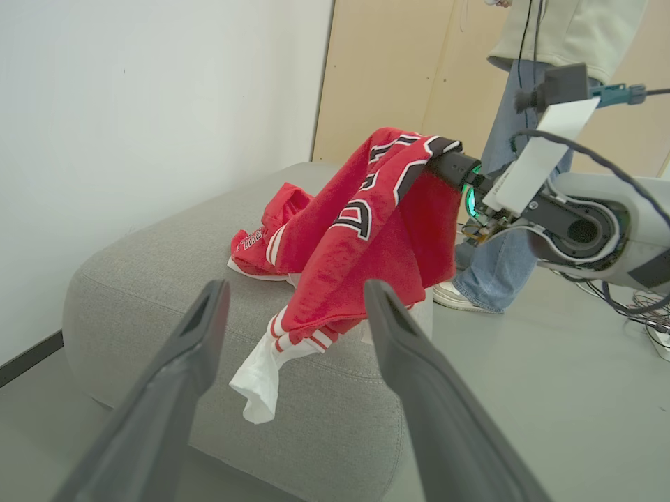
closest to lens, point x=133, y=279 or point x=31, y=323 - Point x=133, y=279.
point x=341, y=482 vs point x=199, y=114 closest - Point x=341, y=482.
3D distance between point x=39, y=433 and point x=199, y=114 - 95 centimetres.
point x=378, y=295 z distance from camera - 10 centimetres.
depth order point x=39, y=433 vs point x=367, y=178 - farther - Point x=39, y=433.
